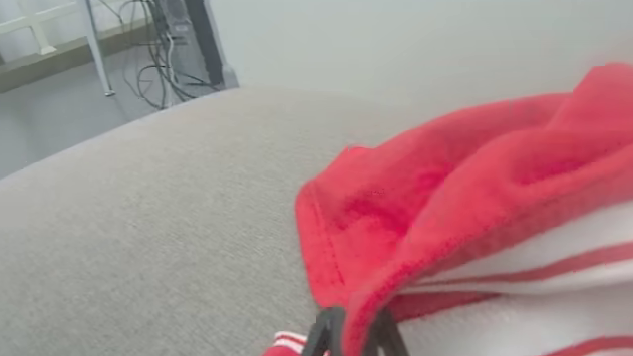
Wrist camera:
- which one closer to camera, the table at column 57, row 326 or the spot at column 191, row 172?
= table at column 57, row 326
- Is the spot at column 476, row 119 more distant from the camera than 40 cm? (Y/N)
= N.
